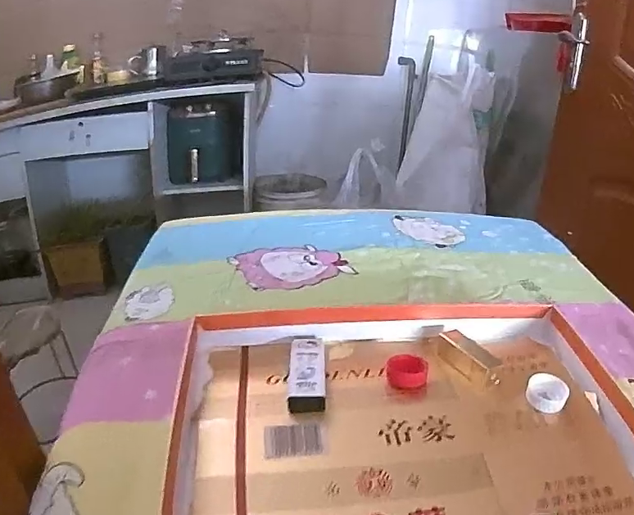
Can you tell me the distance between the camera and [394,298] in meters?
0.473

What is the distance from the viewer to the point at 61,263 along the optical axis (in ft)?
5.860

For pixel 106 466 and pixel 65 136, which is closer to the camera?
pixel 106 466

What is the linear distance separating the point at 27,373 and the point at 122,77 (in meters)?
1.202

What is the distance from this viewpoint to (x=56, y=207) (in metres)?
1.849

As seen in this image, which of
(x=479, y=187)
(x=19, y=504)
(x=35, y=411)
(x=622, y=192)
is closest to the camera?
(x=19, y=504)

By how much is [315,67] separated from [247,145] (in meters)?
0.601

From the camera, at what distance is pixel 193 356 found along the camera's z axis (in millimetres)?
354

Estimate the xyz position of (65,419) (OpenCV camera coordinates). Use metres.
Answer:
(-0.188, 0.103, 0.322)

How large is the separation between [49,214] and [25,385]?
0.726m

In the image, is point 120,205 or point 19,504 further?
point 120,205

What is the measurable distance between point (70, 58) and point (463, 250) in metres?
2.008

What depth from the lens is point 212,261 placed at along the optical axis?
0.556 m

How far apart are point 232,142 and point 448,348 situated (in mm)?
1532

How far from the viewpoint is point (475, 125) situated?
57.13 inches

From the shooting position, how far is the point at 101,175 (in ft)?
6.309

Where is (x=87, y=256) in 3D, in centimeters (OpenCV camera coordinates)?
(-87.3, -5.1, 178.8)

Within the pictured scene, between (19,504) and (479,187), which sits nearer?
(19,504)

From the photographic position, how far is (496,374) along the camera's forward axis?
1.109 ft

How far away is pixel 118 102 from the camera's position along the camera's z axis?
1.530 m

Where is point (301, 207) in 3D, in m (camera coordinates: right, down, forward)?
(-0.059, -0.188, 1.881)

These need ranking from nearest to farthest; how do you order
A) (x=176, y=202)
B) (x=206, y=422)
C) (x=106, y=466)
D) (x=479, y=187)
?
(x=106, y=466) → (x=206, y=422) → (x=479, y=187) → (x=176, y=202)

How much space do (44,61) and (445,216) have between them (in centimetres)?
200.9
